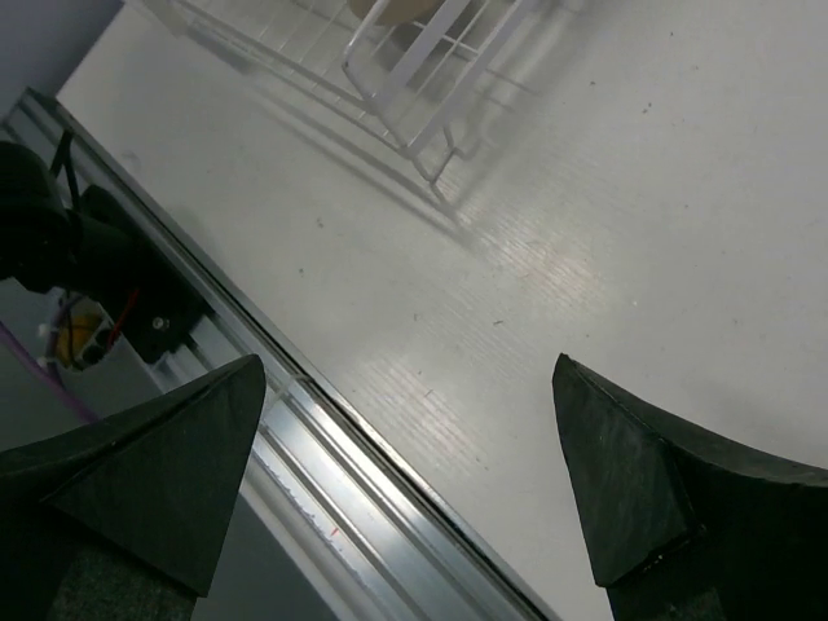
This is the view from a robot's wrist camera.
Looking through the camera, the aluminium rail at (349, 454) is about thirty-five centimetres away.
The left/right gap between the gripper fingers and the aluminium rail at (349, 454) measures five centimetres left.
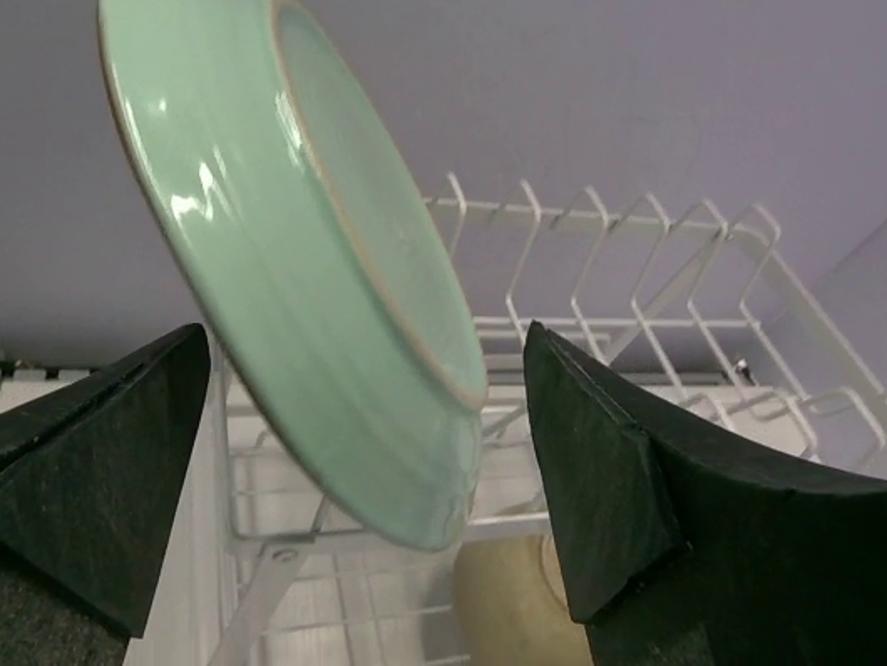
Looking through the camera, the plate at (290, 248) is about thirteen centimetres away.
